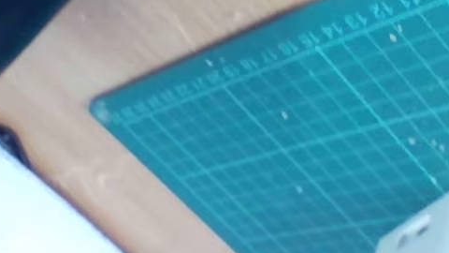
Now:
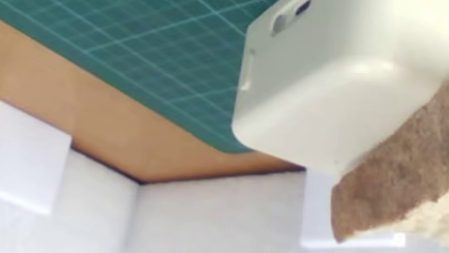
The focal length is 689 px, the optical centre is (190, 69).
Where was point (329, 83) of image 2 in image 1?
out of view
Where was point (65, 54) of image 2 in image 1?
[228, 241]
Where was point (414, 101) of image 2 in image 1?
out of view
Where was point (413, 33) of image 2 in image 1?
out of view
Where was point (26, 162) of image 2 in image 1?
out of view
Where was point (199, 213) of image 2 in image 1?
out of view
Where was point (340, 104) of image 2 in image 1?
out of view
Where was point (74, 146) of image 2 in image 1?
out of view
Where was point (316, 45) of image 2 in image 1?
out of view
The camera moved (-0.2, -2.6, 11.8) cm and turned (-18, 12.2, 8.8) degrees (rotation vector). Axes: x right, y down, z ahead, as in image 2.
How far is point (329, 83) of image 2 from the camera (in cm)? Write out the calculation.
Match in image 1: out of view, so can't triangulate
Depth ≈ 27.2 cm
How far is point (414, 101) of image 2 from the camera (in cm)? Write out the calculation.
Match in image 1: out of view, so can't triangulate
Depth ≈ 27.1 cm
